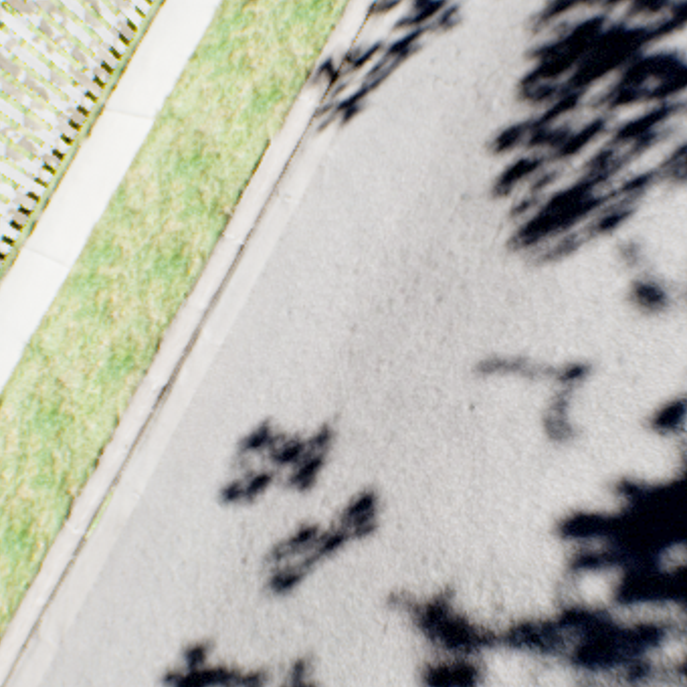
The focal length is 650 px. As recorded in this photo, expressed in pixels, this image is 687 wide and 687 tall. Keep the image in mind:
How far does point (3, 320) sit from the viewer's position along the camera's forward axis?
23.7ft

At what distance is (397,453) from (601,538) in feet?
4.33

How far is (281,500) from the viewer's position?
14.2ft

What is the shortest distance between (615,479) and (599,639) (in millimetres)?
778

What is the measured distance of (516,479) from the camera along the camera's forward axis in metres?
3.47

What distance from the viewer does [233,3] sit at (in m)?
7.00

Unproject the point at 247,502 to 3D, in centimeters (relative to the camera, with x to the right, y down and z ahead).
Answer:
(-65, 112, 451)

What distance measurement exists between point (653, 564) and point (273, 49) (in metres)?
5.45

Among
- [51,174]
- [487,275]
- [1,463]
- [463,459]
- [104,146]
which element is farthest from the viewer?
[51,174]

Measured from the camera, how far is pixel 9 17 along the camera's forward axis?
7.20 metres

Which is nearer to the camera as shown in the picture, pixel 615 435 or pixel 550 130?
pixel 615 435

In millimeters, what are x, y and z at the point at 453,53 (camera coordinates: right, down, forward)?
(864, -2206, 5050)

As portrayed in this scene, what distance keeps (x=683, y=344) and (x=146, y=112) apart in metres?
5.99

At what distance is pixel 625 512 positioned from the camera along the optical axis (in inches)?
122

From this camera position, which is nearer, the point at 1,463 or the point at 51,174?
the point at 1,463

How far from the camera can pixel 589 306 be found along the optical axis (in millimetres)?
3618

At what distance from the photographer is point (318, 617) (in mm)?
3844

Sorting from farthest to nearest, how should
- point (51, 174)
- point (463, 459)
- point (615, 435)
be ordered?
1. point (51, 174)
2. point (463, 459)
3. point (615, 435)

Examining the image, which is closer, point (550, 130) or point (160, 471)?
point (550, 130)

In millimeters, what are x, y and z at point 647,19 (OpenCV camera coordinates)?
(1967, -2073, 4147)

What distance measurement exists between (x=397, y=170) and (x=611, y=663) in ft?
11.7

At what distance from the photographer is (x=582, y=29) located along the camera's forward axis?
442cm

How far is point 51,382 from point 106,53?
13.4ft
